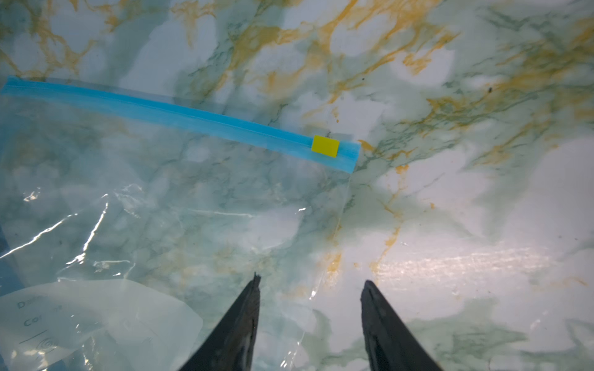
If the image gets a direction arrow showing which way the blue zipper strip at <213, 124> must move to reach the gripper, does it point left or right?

right

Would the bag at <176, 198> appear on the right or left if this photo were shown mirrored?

right

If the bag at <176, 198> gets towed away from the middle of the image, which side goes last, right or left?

right

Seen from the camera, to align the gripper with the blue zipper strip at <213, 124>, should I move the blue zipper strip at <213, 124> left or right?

right

